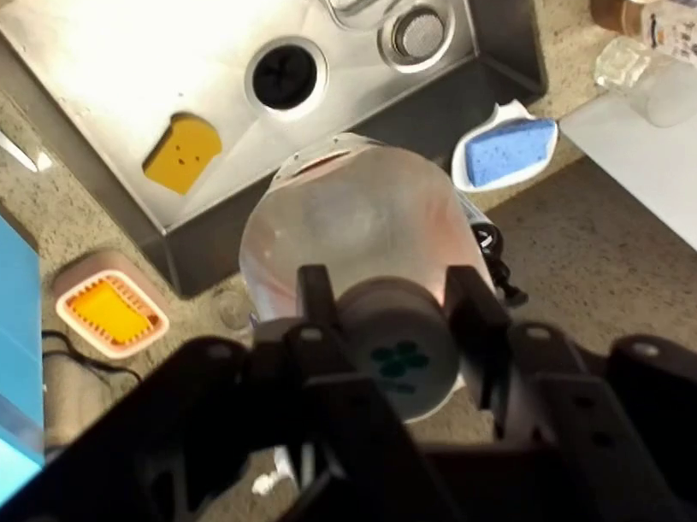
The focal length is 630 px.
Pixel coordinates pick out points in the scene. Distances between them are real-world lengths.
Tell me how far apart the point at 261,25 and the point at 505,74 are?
0.322m

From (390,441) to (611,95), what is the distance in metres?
0.857

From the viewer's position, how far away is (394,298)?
0.155m

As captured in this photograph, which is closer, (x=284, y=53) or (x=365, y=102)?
(x=284, y=53)

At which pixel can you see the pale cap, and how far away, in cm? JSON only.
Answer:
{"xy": [398, 354], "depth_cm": 15.5}

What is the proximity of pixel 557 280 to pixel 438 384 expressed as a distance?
29.33 inches

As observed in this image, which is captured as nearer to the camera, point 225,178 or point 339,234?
point 339,234

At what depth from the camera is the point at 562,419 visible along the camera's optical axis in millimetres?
99

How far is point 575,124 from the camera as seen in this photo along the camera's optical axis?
0.858 meters

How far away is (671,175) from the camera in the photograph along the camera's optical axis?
30.15 inches

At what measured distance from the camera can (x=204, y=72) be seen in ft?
2.475

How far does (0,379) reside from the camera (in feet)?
1.382

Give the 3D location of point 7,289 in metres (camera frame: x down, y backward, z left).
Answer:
(0.024, -0.501, 0.287)

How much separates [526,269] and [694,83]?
293mm

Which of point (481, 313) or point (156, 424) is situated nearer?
point (156, 424)

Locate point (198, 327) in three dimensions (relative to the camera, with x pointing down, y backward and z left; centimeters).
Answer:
(8.4, -77.2, 18.8)

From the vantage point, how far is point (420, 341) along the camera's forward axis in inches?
6.09

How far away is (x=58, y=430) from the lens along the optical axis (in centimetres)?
63.6
